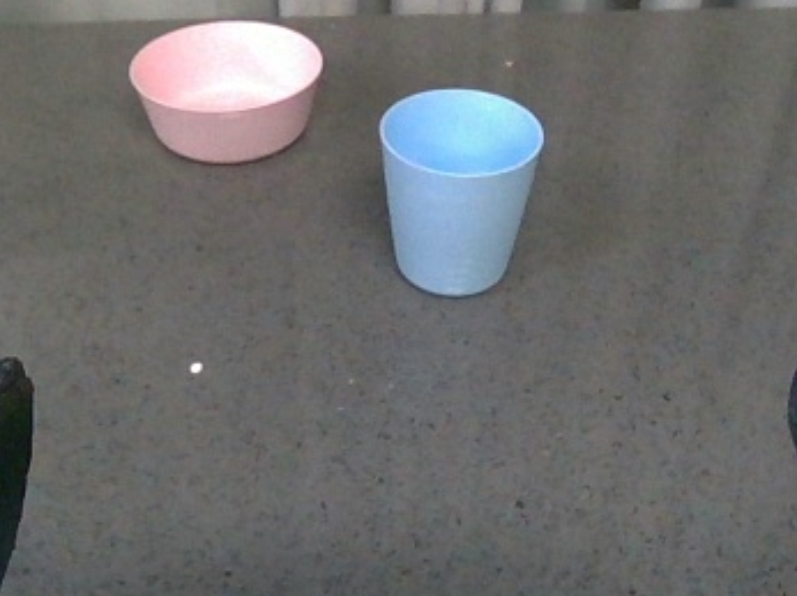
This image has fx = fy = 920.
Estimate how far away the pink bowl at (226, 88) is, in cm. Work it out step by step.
Real size ≈ 11.3 cm
Edges: (137, 92), (314, 92)
Size in the image = 314 − 137 = 177 px
Depth = focal length × real size ÷ size in the image = 920 × 11.3 ÷ 177 = 58.7 cm
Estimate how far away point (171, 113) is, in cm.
54.3
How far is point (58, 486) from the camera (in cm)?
36.5
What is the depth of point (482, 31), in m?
0.725
